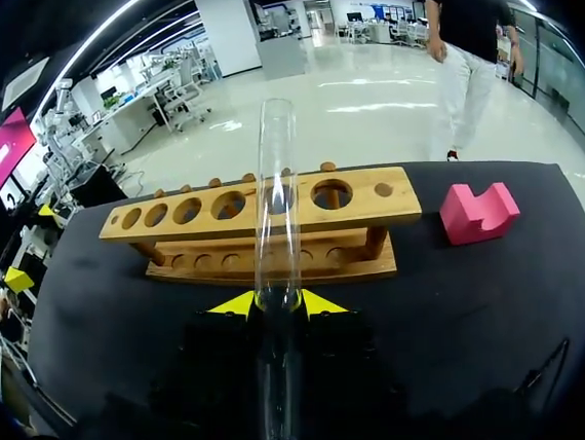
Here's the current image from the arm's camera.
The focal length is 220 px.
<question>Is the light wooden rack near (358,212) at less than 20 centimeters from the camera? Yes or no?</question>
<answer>Yes</answer>
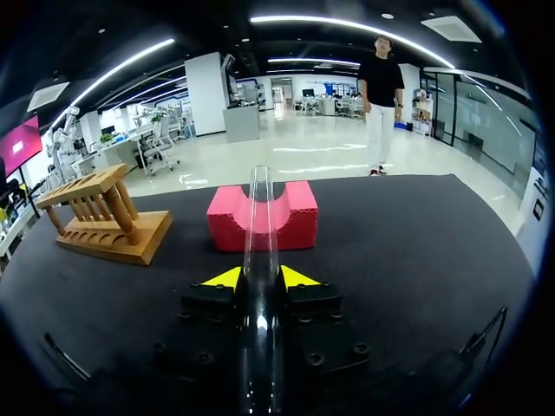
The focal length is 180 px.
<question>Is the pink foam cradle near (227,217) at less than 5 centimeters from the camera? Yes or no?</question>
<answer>No</answer>
